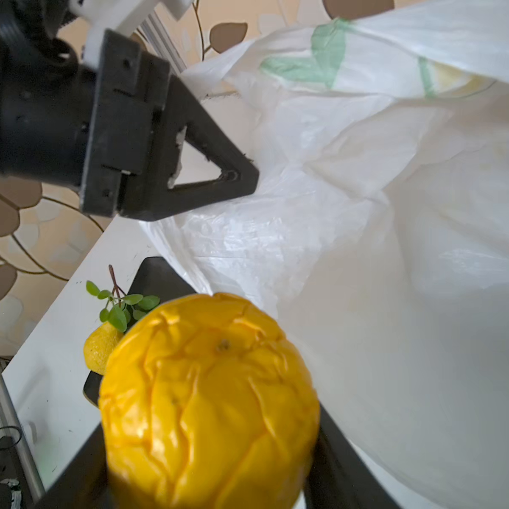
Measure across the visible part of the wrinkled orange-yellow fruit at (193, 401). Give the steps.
Real size: about 5.5 cm
Edges: (98, 401), (318, 401)
Size in the image = 318 - 98 = 220 px
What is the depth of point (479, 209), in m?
0.269
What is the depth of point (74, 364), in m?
0.449
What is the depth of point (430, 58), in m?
0.117
